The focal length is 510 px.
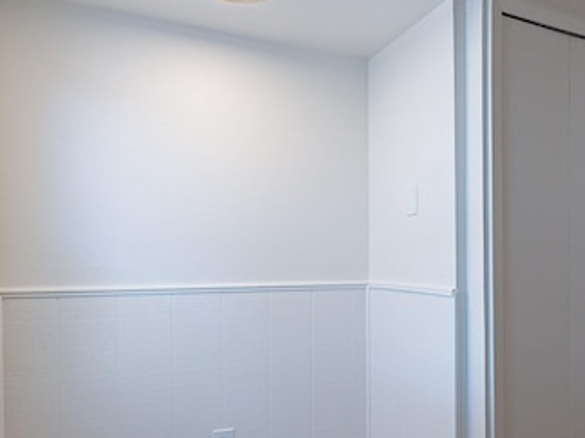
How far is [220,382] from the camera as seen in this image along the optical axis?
2234 mm

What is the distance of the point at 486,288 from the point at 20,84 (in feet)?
6.12

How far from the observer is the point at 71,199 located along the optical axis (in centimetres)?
214

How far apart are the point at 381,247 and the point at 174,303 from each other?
0.94 m

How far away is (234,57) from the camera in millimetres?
2370

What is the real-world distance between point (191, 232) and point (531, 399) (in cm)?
153

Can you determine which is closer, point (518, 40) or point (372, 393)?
point (518, 40)

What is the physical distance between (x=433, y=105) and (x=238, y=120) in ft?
2.81

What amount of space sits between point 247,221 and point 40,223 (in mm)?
771

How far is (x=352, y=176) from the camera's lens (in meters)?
2.49

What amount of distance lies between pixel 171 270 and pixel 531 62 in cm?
166

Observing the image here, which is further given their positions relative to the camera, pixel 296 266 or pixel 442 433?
pixel 296 266

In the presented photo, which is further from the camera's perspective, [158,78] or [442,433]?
[158,78]

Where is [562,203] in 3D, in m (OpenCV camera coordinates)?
(1.07, -0.06, 1.91)

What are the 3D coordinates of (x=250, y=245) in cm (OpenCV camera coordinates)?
(-17, 12, 234)

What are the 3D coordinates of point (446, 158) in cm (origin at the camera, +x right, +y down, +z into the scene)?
(60, -23, 193)

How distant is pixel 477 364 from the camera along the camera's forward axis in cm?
179

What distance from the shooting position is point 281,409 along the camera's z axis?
7.54 feet

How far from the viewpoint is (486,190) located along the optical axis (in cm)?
178

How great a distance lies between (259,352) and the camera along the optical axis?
229cm

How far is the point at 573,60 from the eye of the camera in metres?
1.96
